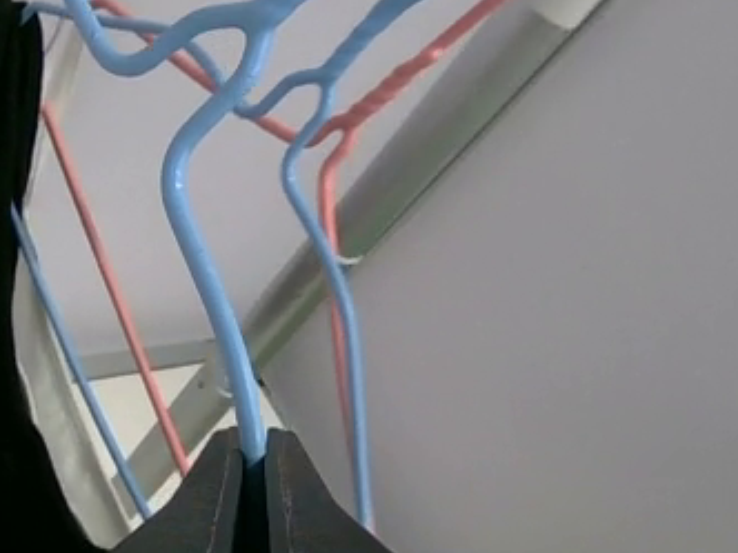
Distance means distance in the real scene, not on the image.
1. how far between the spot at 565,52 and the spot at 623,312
0.203 m
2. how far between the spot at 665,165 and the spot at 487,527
0.326 m
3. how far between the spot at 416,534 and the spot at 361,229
0.526 m
